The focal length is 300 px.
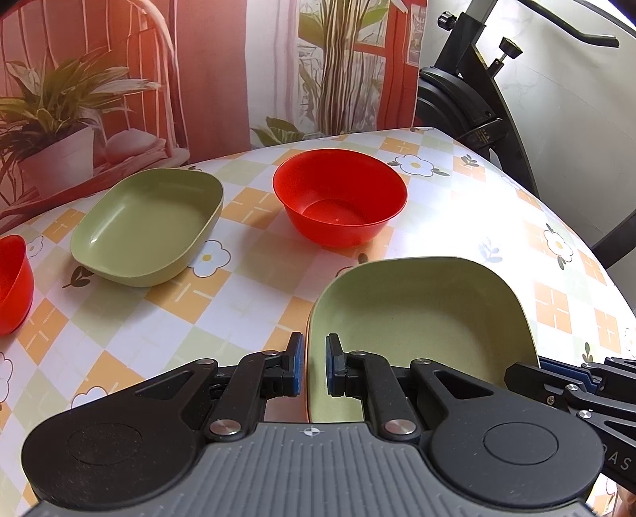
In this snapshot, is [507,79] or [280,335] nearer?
[280,335]

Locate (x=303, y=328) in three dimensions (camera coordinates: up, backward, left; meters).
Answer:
(-0.044, -0.217, 0.007)

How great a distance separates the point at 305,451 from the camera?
51 mm

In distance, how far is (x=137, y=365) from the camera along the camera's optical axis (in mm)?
185

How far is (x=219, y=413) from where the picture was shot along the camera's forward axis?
0.064m

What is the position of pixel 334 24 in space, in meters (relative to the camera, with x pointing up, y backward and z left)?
(0.428, -0.393, -0.038)

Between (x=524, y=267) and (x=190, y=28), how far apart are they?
535mm

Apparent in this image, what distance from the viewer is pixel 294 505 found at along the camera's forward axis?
0.037 meters

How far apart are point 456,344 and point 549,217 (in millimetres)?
342

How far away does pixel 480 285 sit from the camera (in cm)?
18.0

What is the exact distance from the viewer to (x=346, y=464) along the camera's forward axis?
0.047 metres

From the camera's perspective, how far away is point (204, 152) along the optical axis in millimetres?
474

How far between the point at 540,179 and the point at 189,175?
0.977 metres

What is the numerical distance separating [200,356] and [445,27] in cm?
81.6

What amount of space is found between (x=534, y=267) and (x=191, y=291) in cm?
35.6

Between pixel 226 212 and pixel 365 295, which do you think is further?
pixel 226 212

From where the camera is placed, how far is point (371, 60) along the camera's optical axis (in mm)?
475

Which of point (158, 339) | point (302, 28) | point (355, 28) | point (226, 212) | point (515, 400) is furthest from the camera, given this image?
point (355, 28)

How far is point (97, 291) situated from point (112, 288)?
17mm

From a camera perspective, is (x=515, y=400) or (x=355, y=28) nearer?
(x=515, y=400)

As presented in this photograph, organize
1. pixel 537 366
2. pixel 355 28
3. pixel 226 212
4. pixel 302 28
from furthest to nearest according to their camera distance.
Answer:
pixel 355 28, pixel 302 28, pixel 226 212, pixel 537 366

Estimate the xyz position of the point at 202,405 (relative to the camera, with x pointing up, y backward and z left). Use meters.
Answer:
(-0.041, -0.078, 0.033)

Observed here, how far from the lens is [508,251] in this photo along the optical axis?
0.933 feet
